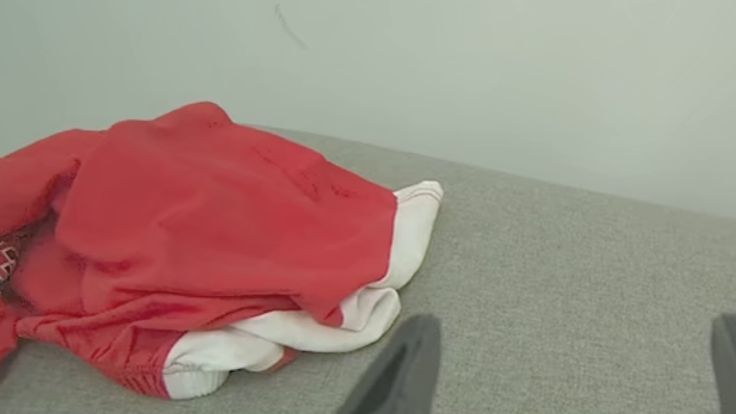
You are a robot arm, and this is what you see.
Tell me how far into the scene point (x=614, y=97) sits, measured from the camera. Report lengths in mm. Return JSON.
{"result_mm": 557}
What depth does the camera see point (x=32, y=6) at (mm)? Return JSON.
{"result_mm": 678}
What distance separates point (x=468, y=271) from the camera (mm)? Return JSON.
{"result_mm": 344}
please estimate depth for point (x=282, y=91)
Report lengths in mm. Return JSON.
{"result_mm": 647}
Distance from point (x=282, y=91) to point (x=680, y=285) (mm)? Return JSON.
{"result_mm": 413}
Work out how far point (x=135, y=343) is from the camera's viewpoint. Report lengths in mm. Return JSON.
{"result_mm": 274}
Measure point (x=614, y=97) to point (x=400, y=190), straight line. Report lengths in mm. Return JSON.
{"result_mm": 257}
